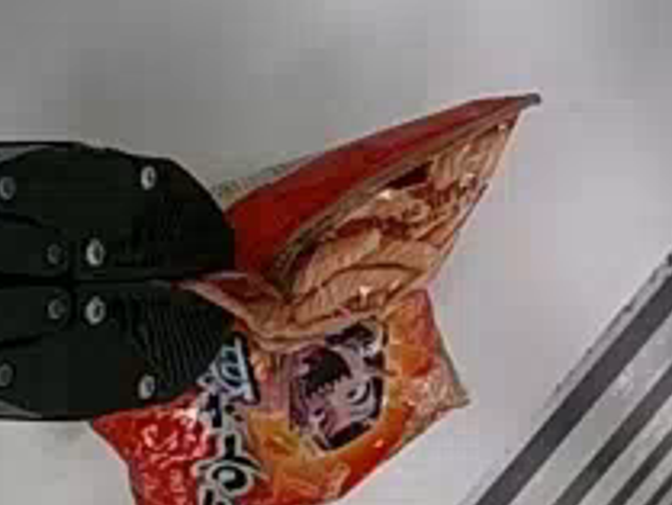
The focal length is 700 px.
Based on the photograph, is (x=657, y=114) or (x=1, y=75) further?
(x=657, y=114)

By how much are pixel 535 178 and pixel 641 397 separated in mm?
3327

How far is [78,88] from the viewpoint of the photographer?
248 mm

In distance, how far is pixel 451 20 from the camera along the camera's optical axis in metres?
0.320

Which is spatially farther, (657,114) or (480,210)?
(657,114)

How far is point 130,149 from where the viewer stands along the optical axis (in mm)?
269

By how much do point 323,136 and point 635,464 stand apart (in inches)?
169.61

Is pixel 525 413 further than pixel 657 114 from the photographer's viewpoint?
Yes

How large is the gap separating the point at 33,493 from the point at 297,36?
9.08 inches

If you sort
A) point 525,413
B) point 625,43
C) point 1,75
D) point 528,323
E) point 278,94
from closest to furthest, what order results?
point 1,75, point 278,94, point 625,43, point 528,323, point 525,413

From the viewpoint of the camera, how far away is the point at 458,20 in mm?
321

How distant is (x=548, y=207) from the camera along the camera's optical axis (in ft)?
1.471

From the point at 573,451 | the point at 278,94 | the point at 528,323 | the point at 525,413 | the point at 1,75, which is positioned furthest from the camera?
the point at 573,451

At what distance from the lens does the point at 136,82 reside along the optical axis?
0.257 metres

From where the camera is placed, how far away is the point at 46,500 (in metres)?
0.337

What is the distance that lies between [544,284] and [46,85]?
0.365 meters

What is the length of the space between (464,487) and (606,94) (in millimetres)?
367

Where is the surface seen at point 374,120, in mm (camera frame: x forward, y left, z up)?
(328, -19, 61)

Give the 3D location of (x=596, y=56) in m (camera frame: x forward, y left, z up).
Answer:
(0.390, -0.151, 0.115)

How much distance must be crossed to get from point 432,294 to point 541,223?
9.6cm

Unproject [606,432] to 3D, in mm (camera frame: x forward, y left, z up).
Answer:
(3284, -1341, -897)

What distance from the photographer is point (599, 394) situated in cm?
293.3

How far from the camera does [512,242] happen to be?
1.465ft
